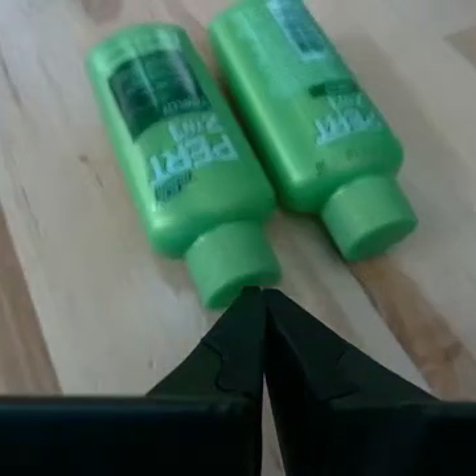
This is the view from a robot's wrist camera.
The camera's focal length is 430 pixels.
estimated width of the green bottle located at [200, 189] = 0.035 m
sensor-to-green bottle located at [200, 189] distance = 0.109 m
